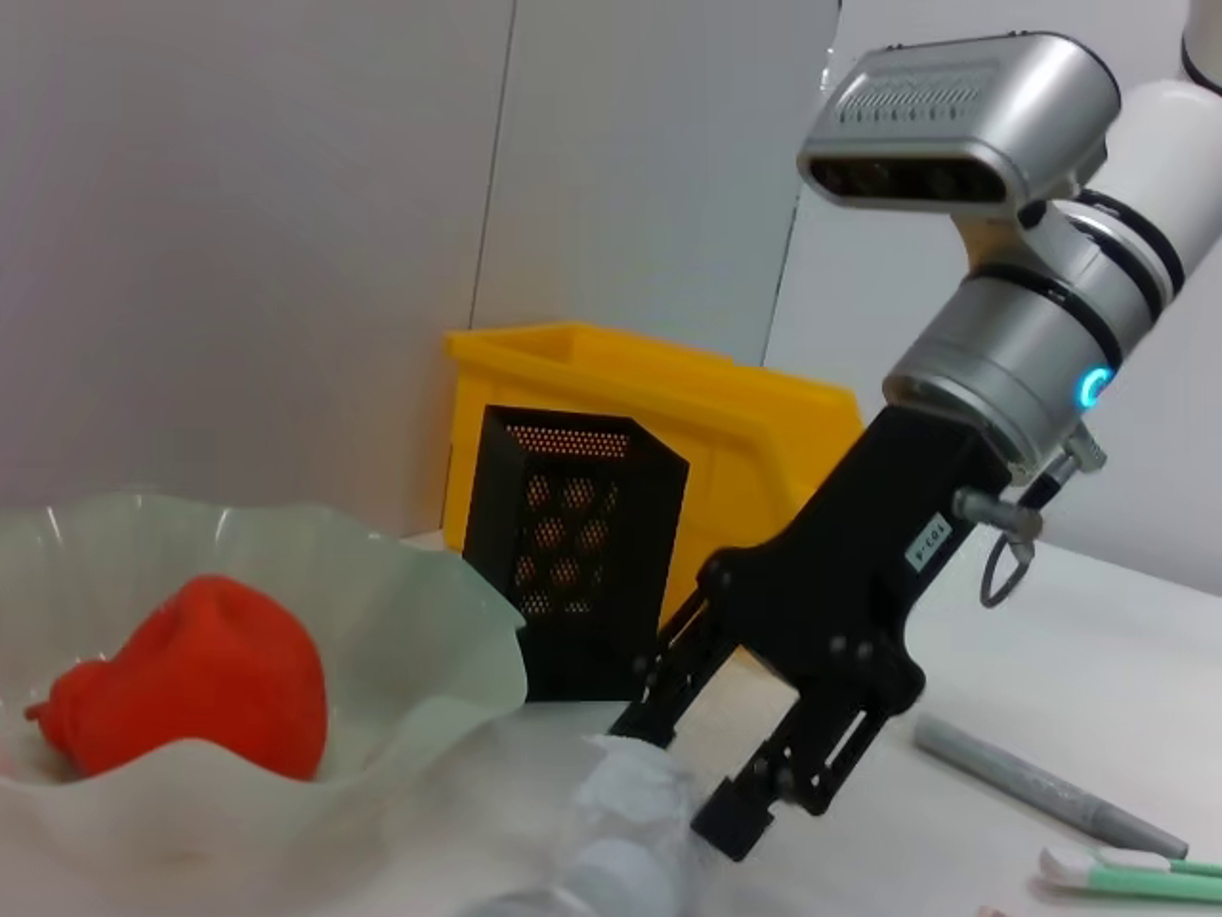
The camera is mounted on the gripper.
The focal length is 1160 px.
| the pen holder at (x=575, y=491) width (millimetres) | 92 |
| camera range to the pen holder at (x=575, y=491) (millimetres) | 463 |
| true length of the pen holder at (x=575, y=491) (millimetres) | 131 |
